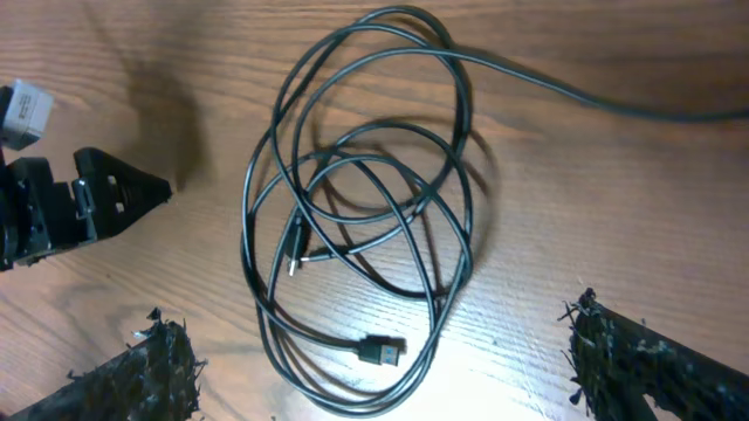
Prompt: From the hand camera, give the small plug @ 378,350's vertical offset from the gripper centerline. [cm]
Response: 12cm down

Prompt: How much does the wrist need to advance for the fingertips to be even with the small plug @ 378,350 in cm?
Response: 12cm

